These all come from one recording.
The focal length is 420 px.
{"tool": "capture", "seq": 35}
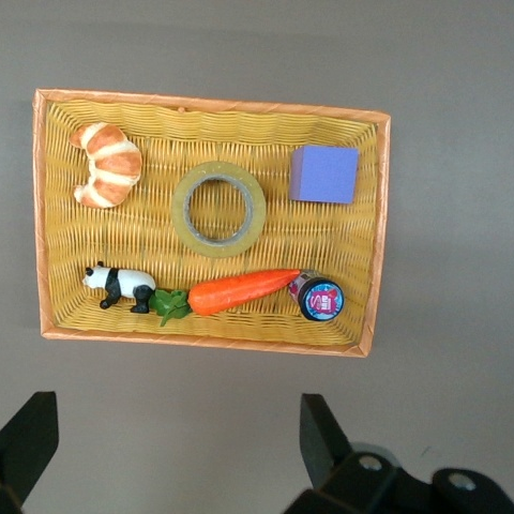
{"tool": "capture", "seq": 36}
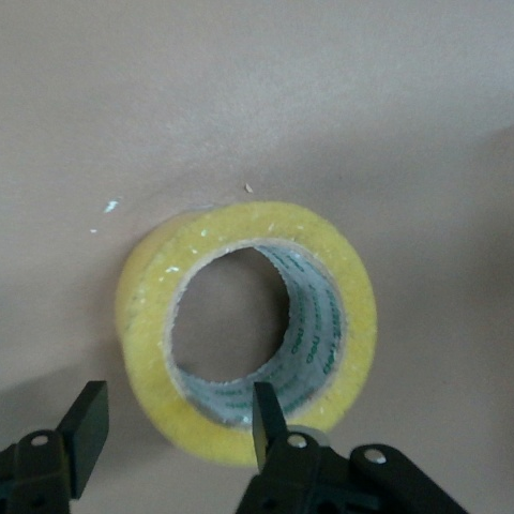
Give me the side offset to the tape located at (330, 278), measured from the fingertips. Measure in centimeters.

6.4 cm to the right

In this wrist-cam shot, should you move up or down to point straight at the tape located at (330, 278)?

Up

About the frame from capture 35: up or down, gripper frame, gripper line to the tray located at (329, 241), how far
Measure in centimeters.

5.6 cm up

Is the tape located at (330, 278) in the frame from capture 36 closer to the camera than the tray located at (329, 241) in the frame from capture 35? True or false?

True

